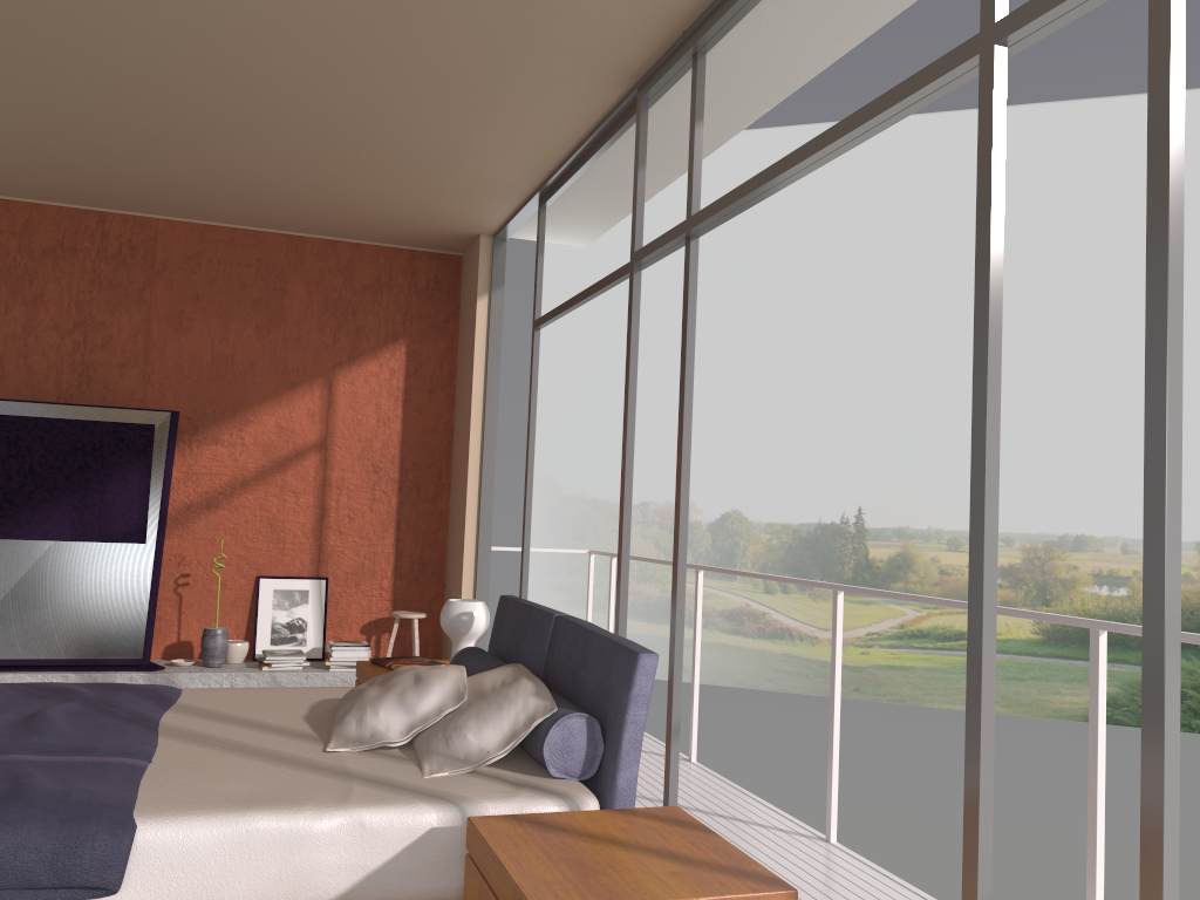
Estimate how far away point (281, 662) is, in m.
6.616
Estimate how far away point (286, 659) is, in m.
6.601
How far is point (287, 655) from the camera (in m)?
6.610
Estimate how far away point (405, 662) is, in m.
4.909
